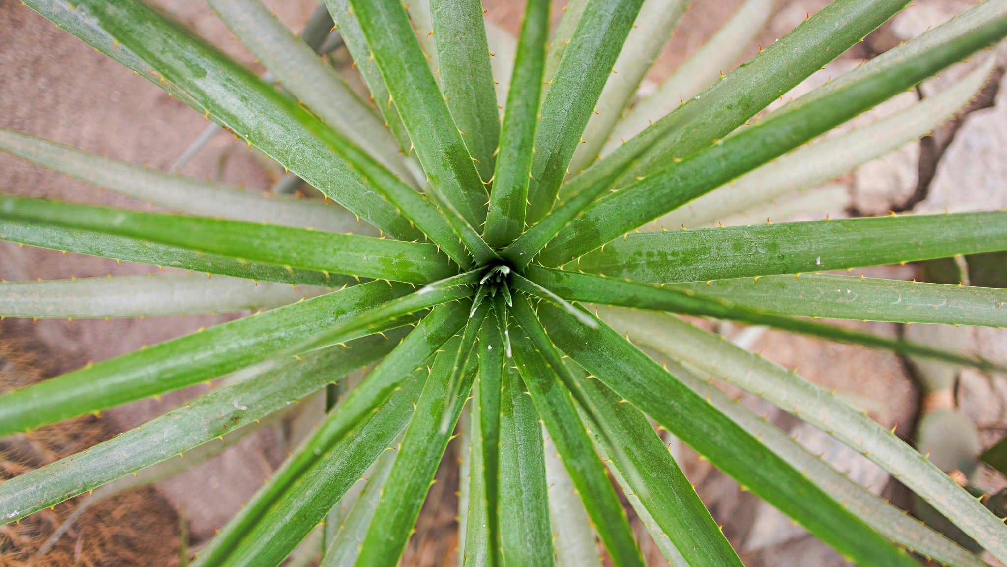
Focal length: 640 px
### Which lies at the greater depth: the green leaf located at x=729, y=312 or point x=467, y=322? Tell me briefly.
The more distant is point x=467, y=322.

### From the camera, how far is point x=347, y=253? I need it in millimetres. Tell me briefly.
The camera is 521mm from point x=347, y=253.

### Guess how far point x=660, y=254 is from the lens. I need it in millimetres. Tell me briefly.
Maybe 602mm.

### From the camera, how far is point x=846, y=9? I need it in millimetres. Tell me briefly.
About 609mm from the camera.

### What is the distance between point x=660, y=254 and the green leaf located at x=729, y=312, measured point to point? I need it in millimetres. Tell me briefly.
190mm

